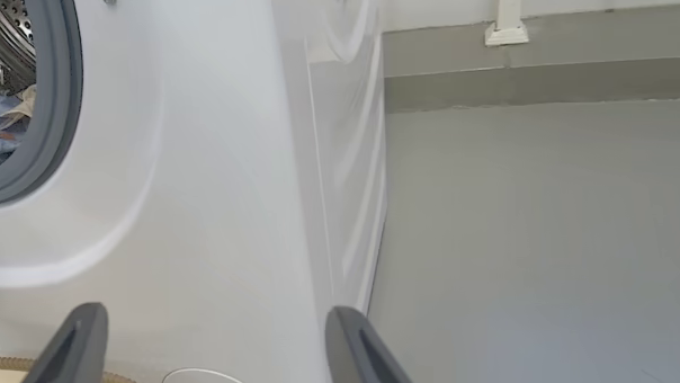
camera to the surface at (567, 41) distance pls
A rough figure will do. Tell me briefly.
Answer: Close to 995mm.
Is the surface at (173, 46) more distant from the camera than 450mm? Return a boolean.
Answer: false
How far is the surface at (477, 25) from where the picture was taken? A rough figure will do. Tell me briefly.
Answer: Roughly 1059mm from the viewpoint.
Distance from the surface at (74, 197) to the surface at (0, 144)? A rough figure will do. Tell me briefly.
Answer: approx 107mm
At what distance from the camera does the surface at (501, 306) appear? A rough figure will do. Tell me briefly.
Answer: 624mm.
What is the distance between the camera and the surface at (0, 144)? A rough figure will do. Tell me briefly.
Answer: Around 412mm.
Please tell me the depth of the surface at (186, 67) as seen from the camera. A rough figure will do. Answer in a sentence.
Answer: Its depth is about 285mm.
